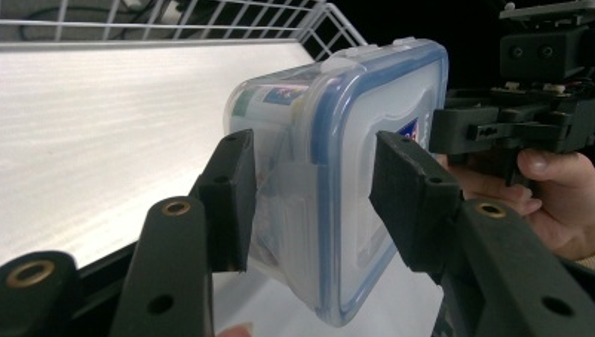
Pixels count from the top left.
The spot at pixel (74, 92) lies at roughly 231 millimetres from the camera.
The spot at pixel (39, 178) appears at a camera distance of 193 millimetres.
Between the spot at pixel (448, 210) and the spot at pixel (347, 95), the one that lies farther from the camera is the spot at pixel (347, 95).
